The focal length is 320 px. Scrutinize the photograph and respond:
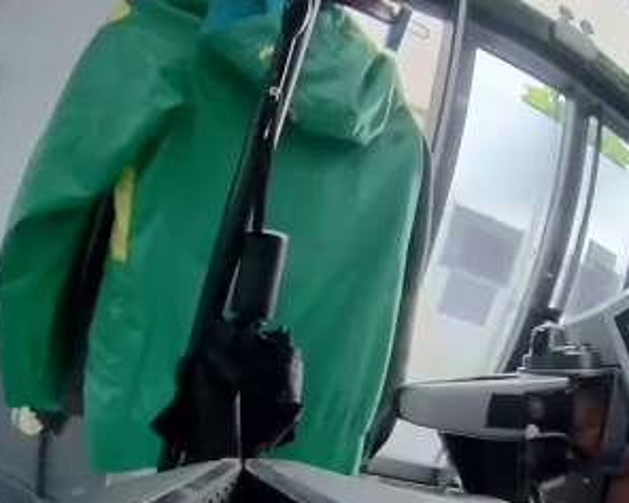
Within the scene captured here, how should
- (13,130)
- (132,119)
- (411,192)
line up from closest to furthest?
(132,119) < (411,192) < (13,130)

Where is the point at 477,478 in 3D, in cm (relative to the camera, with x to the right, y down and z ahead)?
(11.6, 14.3, 17.9)

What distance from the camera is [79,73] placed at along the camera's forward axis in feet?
0.923

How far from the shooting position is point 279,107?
0.246 m

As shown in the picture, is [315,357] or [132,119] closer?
[132,119]

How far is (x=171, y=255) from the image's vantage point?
346mm

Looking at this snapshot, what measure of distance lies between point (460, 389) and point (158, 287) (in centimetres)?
30.7

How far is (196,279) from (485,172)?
65.50 inches

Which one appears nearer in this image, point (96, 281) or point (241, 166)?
point (241, 166)

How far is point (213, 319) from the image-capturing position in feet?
0.798

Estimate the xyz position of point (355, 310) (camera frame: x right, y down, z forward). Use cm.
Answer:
(5.5, 7.6, 41.8)

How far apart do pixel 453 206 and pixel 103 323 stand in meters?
1.613

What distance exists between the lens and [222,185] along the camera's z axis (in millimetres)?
368

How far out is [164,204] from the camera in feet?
1.121

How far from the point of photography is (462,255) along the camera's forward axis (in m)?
1.616

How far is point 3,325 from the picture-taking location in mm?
263

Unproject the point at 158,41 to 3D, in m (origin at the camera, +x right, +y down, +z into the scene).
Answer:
(-0.167, -0.256, 0.323)

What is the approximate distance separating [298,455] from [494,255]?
159.5 centimetres

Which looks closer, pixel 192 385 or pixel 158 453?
pixel 192 385

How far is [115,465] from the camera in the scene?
294 mm

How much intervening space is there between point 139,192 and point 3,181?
1374 mm

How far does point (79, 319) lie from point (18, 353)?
9.9 centimetres

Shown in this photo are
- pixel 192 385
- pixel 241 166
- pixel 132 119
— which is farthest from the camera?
pixel 132 119
